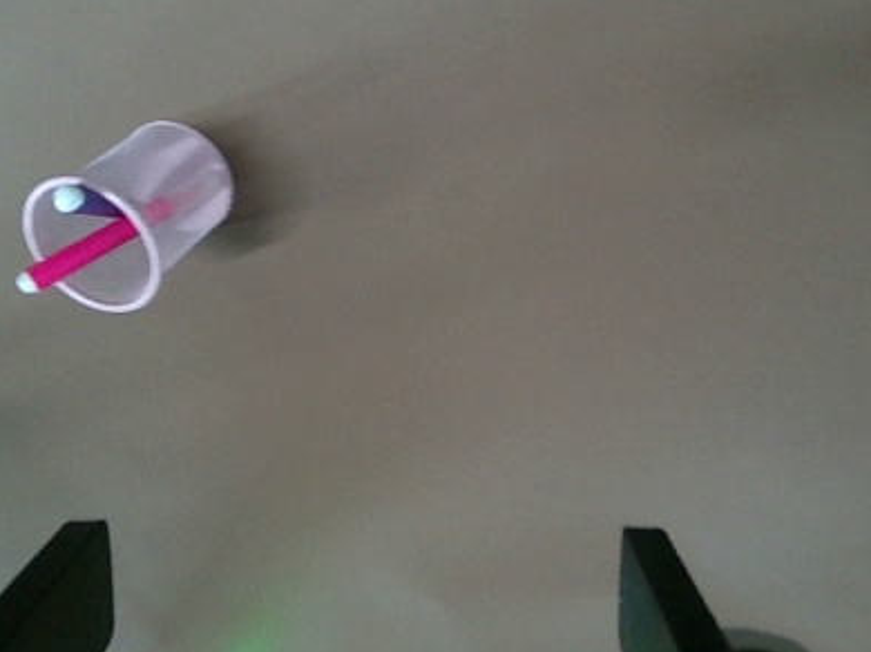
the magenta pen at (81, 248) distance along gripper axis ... 35.6 centimeters.
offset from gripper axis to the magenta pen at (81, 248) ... Left 19.5 centimeters, then up 0.8 centimeters.
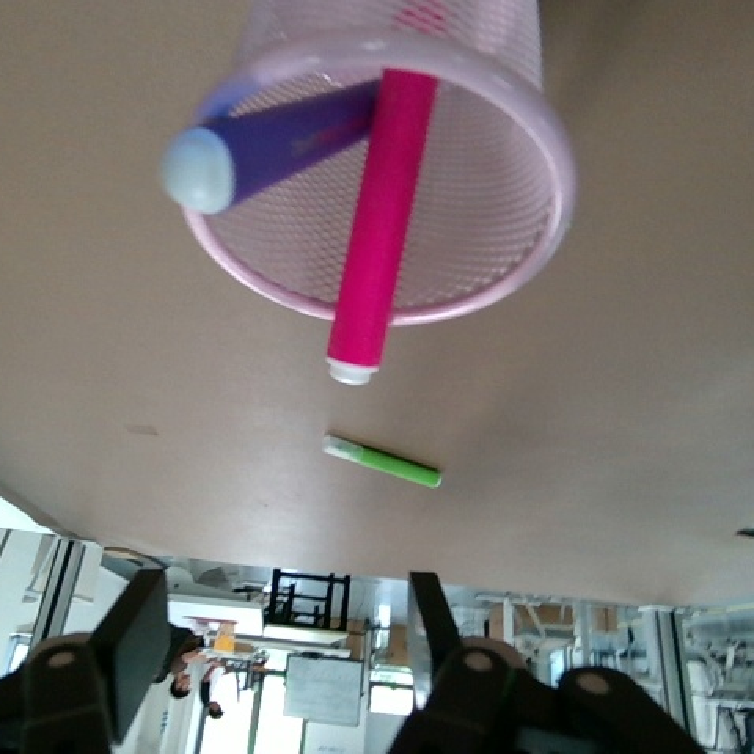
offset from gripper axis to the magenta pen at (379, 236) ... Right 2.3 centimeters, then up 9.7 centimeters.
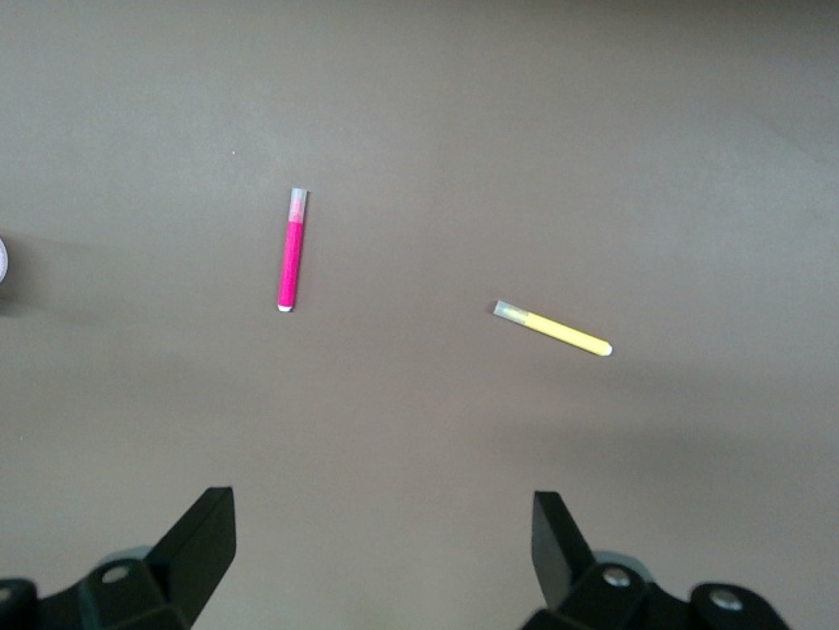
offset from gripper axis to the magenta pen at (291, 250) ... Left 12.7 centimeters, then up 8.7 centimeters.
